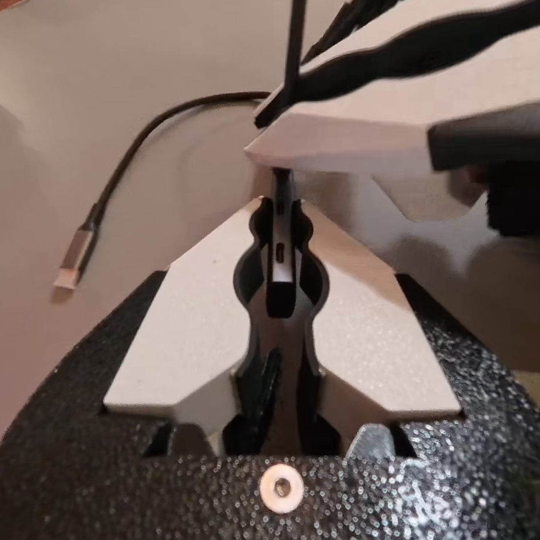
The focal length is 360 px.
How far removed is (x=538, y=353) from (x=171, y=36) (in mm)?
284

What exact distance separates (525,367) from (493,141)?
0.10m

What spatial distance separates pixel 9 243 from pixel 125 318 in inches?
6.15

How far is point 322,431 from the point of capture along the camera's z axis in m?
0.14

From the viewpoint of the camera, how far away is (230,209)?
0.18 metres

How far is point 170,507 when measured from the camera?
5.1cm

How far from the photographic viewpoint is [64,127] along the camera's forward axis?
0.733 feet

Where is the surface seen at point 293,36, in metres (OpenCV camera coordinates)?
(0.008, -0.078, 0.113)

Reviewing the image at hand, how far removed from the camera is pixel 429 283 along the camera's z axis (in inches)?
6.10

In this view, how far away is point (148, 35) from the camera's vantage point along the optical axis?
0.25 metres

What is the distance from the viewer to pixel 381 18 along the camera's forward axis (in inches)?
4.27

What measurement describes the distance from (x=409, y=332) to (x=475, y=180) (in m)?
0.06

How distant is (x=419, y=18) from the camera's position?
0.10 meters

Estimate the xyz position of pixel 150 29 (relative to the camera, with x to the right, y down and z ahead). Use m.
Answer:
(-0.087, -0.177, 0.251)

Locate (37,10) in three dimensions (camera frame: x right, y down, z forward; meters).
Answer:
(-0.189, -0.213, 0.280)

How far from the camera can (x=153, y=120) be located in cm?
20.4

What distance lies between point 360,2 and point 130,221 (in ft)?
0.50
